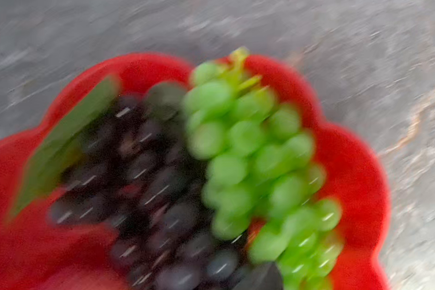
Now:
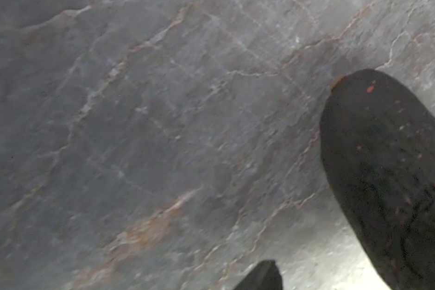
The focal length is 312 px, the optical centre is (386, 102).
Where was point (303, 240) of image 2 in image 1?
out of view
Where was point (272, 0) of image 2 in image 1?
out of view
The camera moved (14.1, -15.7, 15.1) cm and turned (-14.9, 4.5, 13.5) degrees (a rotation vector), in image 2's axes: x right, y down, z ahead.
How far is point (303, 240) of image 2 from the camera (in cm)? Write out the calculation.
In image 1: out of view, so can't triangulate
Estimated depth ~ 13.7 cm
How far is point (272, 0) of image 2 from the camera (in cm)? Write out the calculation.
In image 1: out of view, so can't triangulate
Estimated depth ~ 13.6 cm
